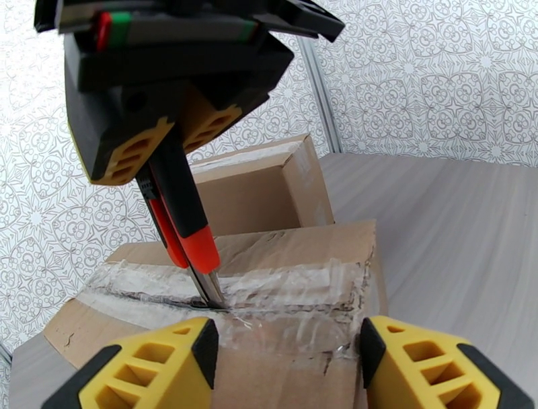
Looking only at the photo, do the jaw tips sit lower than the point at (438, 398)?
no
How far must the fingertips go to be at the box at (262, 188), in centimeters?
25.6
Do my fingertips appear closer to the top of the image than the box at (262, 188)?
no
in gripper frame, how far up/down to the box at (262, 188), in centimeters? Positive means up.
-6.3
